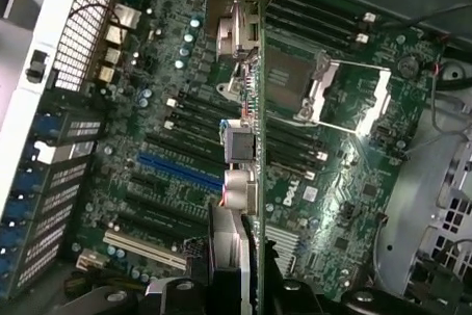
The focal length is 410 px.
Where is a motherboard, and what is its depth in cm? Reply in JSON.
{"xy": [343, 82], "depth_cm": 39.0}
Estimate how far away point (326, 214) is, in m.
0.396
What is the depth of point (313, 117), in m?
0.384
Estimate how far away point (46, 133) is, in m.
0.282
